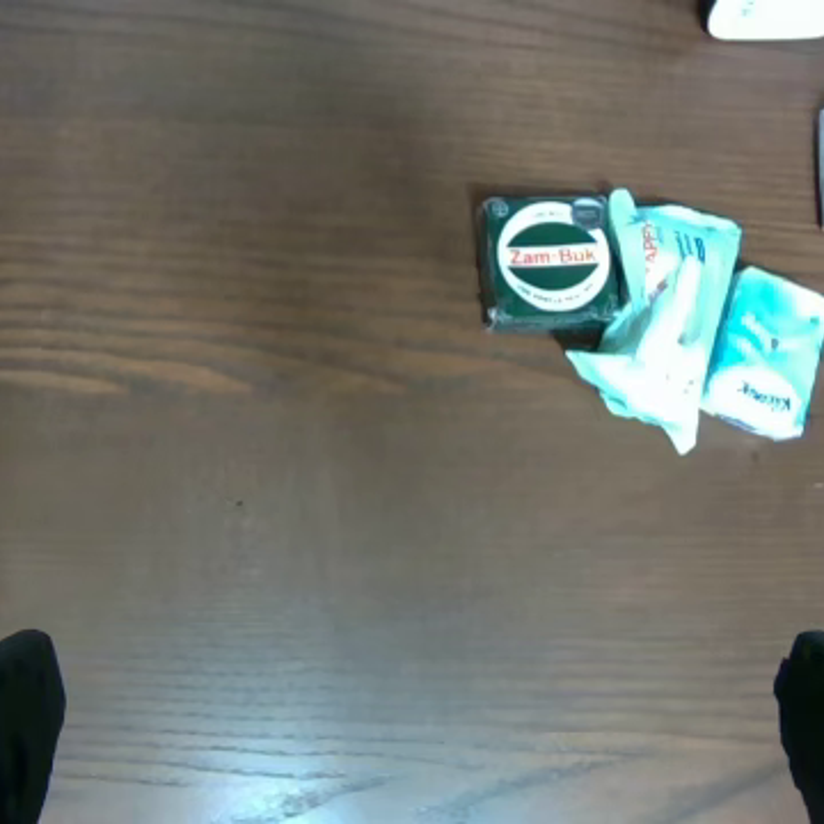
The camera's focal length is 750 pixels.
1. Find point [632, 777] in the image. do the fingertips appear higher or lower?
Higher.
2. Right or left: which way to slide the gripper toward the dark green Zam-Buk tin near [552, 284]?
Right.
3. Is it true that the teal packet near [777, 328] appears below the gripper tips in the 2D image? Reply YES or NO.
NO.
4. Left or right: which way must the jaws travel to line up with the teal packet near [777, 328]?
Right.
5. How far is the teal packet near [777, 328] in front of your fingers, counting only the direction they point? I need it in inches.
10.8 in.
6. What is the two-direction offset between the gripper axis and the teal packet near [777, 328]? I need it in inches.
Right: 7.0 in, down: 1.9 in.
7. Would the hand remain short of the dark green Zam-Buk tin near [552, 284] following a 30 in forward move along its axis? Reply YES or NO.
NO.
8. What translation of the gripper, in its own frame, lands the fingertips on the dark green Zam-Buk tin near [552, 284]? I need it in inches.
Right: 2.7 in, down: 1.2 in, forward: 11.1 in.
